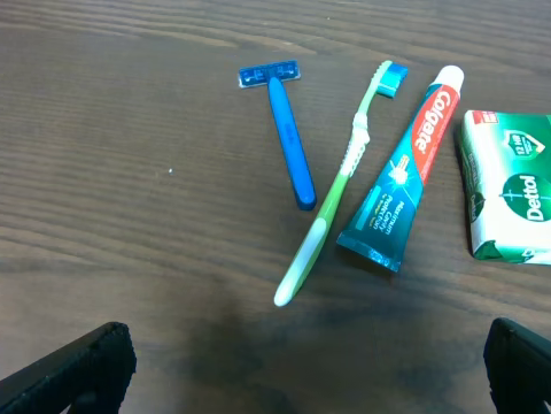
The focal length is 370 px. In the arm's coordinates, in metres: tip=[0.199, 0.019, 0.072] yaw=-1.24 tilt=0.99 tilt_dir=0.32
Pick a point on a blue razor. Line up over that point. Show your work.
Blue razor: at (270, 74)
Going straight down, the gripper lands at: (294, 378)
Gap right in the picture: about -0.019 m
Gap up in the picture: about 0.188 m
Picture right, in the arm's axes = (cos(yaw), sin(yaw)) = (cos(-1.24), sin(-1.24)) = (0.325, -0.946)
Picture up, in the arm's axes = (-sin(yaw), cos(yaw)) = (0.946, 0.325)
Move = gap right * picture right + gap up * picture up = -0.019 * (0.325, -0.946) + 0.188 * (0.946, 0.325) = (0.172, 0.079) m
New position = tip + move = (0.199, 0.019) + (0.172, 0.079) = (0.371, 0.098) m
Distance to move = sqrt(0.172^2 + 0.079^2) = 0.189 m
Lined up before the move (within 0.02 m)? 0.189 >= 0.02, so no
